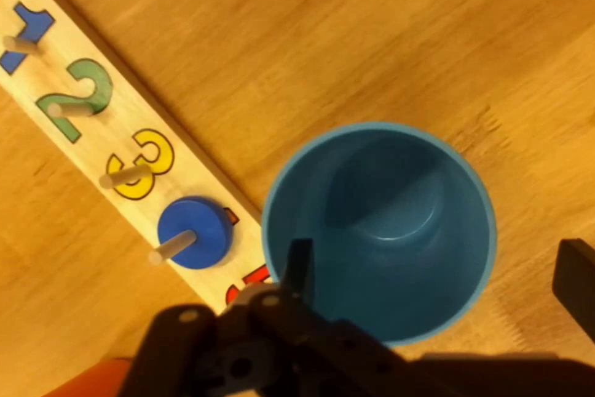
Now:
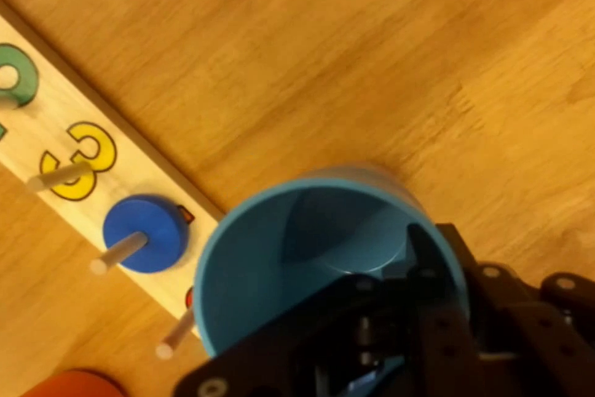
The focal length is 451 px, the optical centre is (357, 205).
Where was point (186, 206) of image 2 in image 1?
[232, 208]
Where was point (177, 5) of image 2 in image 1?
[236, 29]
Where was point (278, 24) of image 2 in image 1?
[324, 47]
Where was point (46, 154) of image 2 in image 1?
[113, 156]
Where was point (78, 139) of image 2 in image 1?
[141, 144]
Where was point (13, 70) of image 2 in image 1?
[91, 82]
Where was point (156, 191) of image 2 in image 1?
[206, 193]
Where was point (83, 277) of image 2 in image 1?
[134, 271]
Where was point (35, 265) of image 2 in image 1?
[93, 257]
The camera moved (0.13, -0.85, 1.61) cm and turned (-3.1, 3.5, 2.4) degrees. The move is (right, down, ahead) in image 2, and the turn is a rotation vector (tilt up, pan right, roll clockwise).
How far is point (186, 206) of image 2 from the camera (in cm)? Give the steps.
Same point in image 1: (232, 208)
Lens distortion: small
Without the rotation = (232, 208) rotated by (3.1, -3.5, -2.4) degrees = (201, 189)
Disparity in y = 189 - 206 = -17 px
Pixels from centre = 189 - 205 = -16 px
Depth = (focal length * move down - pixels from centre * move ahead) / disparity = (451 * (-0.85) - (-16) * 1.61) / (-17) = (-383.35 - (-25.76)) / (-17) = -357.59 / (-17) = 21.0 cm
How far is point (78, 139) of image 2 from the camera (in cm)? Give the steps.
Same point in image 1: (141, 144)
Lens distortion: small
Without the rotation = (141, 144) rotated by (3.1, -3.5, -2.4) degrees = (101, 127)
Disparity in x = 101 - 78 = 23 px
Pixels from centre = 101 - 357 = -256 px
Depth = (focal length * move right - pixels from centre * move ahead) / disparity = (451 * 0.13 - (-256) * 1.61) / 23 = (58.63 - (-412.16)) / 23 = 470.79 / 23 = 20.5 cm
